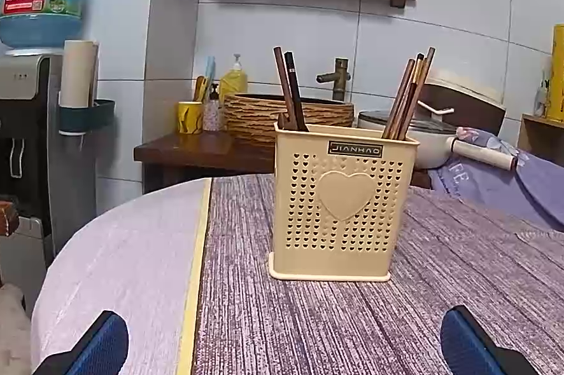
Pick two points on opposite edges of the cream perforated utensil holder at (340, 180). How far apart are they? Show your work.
Real size ≈ 13.1 cm
Opposite edges: (275, 200), (403, 207)
Apparent size = sqrt((403 - 275)^2 + (207 - 200)^2) = 128 px
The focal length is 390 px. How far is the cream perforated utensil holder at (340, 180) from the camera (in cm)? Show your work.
Distance = focal length * real size / apparent size = 390 * 13.1 / 128 = 39.9 cm
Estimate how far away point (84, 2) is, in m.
0.96
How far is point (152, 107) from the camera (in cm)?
110.4
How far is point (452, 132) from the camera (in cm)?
96.9
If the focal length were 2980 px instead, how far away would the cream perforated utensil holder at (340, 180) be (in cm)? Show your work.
Distance = focal length * real size / apparent size = 2980 * 13.1 / 128 = 305.0 cm
